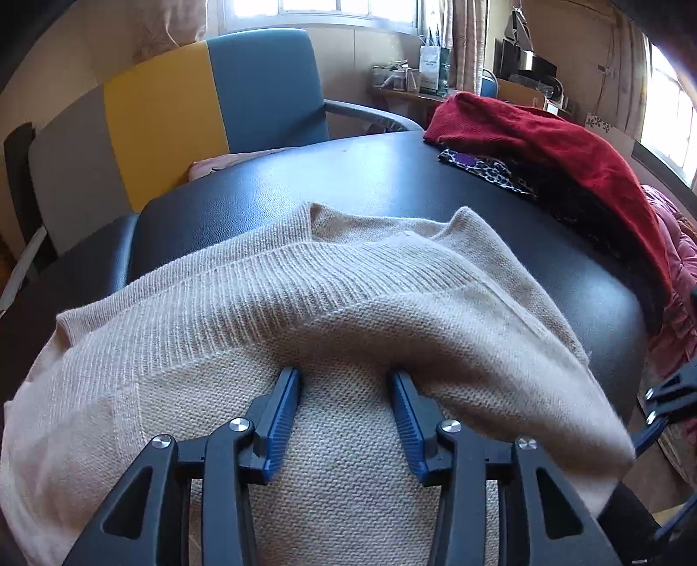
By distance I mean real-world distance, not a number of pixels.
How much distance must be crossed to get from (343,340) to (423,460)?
0.07 m

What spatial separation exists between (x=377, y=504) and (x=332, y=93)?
56.79 inches

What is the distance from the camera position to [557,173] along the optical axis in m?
0.30

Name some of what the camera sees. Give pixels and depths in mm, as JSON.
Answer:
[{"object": "table", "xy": [392, 183], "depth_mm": 292}]

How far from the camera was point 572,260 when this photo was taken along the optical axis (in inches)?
8.14

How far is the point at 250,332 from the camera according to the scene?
13.6 cm

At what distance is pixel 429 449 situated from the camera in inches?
2.75

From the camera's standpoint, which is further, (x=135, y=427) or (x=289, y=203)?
(x=289, y=203)

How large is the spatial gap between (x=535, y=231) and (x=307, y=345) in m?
0.27

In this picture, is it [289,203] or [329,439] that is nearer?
[329,439]

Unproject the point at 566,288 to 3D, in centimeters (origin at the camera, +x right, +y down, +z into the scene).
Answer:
(20.2, -1.1, 18.1)

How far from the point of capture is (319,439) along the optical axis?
10.2cm

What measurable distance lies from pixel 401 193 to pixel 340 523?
29.4cm

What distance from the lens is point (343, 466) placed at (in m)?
0.09

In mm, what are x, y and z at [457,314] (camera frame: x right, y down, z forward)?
(59, 7, 130)

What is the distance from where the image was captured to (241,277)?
0.17 meters

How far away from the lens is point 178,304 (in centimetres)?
15.5

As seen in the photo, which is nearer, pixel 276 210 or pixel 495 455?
pixel 495 455
